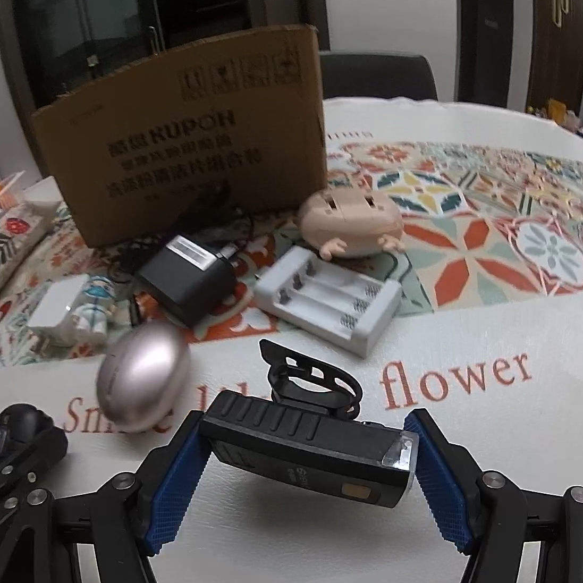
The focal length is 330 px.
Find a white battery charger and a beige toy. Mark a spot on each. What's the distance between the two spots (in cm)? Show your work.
White battery charger: pixel (328, 301), depth ~ 18.4 cm
Beige toy: pixel (349, 221), depth ~ 18.3 cm
Difference across the image ~ 4.9 cm
Depth difference = 18.4 - 18.3 = 0.1 cm
Total distance = sqrt(difference across the image**2 + depth difference**2) = sqrt(4.9**2 + 0.1**2) = 4.9 cm
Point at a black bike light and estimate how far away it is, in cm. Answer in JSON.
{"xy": [310, 451], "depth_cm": 9.1}
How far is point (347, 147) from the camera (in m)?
0.353
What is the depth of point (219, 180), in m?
0.226
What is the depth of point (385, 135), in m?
0.380
